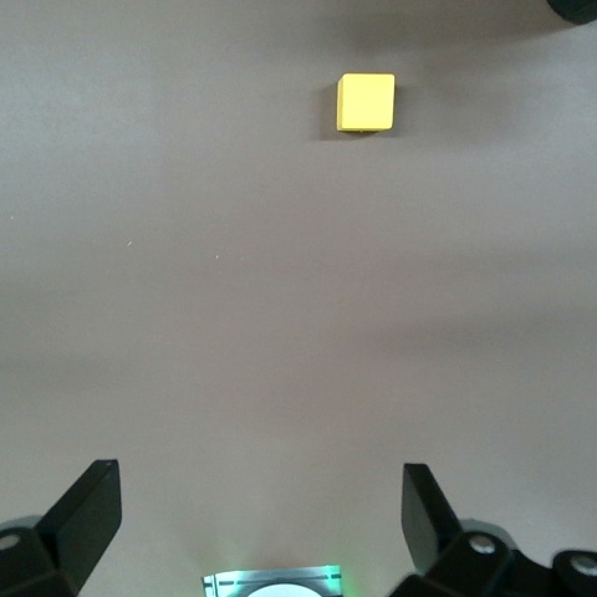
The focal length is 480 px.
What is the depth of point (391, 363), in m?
0.60
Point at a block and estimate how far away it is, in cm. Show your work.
Position in the image: (365, 93)
Edges: (366, 74), (366, 131)
Apparent span = 131 - 74 = 57 px
True span ≈ 5.2 cm
Distance = focal length × true span / apparent span = 480 × 5.2 / 57 = 43.8 cm
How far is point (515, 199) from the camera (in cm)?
54.4
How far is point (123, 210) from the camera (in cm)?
53.5
